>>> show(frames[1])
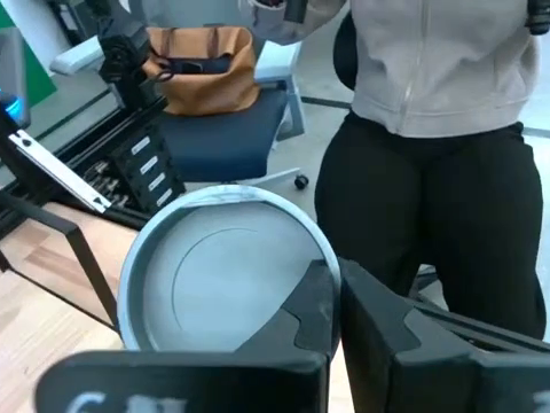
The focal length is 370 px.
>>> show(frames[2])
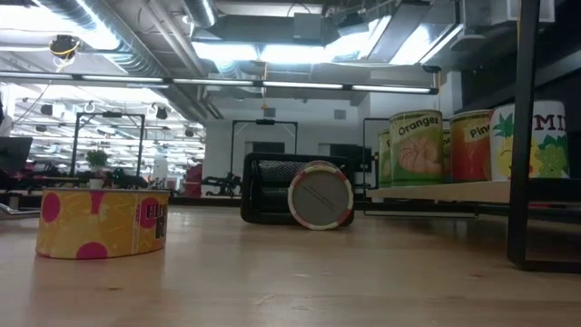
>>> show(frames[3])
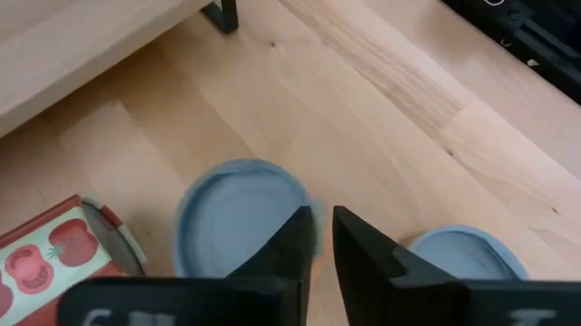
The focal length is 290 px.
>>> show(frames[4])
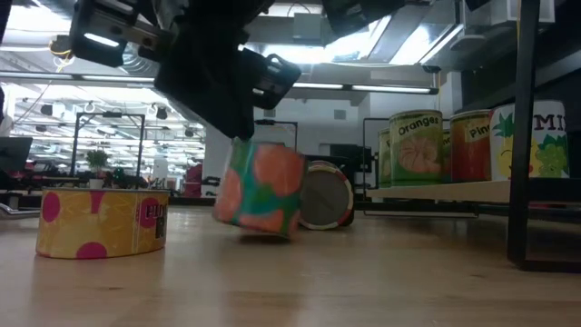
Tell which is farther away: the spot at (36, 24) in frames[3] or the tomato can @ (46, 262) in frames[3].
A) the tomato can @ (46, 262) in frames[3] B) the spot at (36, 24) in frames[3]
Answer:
B)
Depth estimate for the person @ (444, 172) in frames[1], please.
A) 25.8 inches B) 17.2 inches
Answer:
A)
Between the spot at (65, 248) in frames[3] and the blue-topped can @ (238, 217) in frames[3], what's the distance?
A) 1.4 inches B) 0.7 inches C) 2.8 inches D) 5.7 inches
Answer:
C)
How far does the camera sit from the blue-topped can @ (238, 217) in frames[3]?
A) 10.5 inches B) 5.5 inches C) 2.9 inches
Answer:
B)
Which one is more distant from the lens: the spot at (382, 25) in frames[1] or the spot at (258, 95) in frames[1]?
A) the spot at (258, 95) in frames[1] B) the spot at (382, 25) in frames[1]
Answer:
A)
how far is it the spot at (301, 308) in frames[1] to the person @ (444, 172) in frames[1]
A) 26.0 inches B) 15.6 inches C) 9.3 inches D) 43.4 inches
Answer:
A)
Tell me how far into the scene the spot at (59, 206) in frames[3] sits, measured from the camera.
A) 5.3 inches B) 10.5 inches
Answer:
A)
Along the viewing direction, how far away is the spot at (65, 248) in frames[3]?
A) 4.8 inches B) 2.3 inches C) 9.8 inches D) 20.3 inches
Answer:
A)
